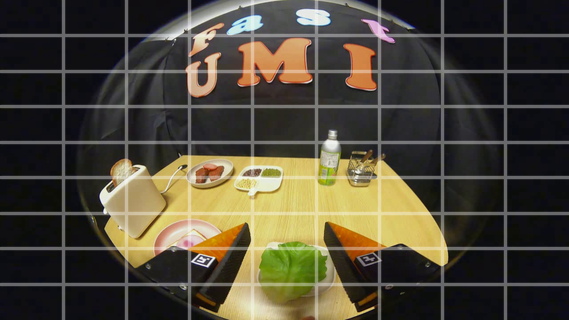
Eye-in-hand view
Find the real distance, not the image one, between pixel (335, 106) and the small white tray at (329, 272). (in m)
0.708 m

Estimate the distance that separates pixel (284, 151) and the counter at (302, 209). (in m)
0.467 m

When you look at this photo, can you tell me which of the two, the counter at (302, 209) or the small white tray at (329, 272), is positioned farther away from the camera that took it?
the counter

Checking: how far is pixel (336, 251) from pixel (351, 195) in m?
0.362 m

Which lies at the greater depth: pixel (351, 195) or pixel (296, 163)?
pixel (296, 163)

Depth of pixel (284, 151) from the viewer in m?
0.783 m

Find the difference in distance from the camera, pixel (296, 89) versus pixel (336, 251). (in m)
0.511 m

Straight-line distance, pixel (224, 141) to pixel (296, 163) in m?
0.525 m

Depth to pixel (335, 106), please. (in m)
0.614 m

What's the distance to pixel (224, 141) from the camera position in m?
0.849 m

